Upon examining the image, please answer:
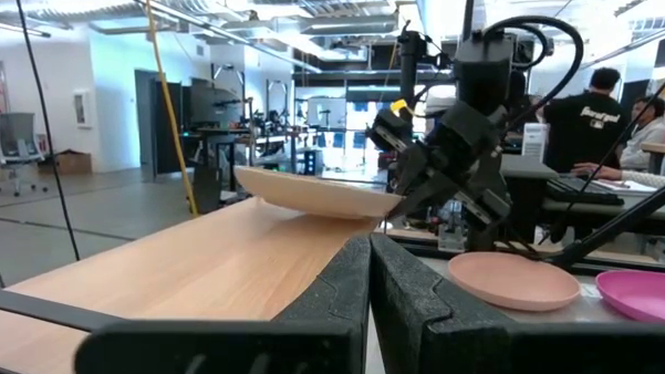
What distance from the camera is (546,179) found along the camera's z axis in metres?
0.932

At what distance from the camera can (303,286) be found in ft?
0.870

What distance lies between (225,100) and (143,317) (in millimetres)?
4233

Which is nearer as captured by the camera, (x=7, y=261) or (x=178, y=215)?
(x=7, y=261)

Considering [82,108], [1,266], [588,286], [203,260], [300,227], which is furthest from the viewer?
[82,108]

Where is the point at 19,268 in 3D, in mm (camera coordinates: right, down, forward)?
(-2131, 553, 2428)

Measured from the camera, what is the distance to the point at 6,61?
4.870m

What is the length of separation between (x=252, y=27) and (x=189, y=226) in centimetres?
509.8

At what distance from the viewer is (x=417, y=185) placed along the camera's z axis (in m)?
0.405

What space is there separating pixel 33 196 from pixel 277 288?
17.203 ft

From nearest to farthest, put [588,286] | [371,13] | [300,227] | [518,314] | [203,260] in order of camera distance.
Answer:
[203,260], [300,227], [518,314], [588,286], [371,13]

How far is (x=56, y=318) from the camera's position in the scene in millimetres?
203

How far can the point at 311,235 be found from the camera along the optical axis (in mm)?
375

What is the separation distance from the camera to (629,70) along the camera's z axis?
166.43 inches

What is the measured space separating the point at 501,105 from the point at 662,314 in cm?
40.2

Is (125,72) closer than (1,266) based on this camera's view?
No

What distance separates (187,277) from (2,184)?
561.9cm

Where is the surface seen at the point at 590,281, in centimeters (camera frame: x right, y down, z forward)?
(44.8, 16.5, 60.9)

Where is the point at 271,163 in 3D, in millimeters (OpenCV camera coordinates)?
(-799, -312, 4730)

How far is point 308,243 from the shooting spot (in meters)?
0.352

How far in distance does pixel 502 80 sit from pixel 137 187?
16.974 feet

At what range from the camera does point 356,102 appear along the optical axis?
15.803 feet
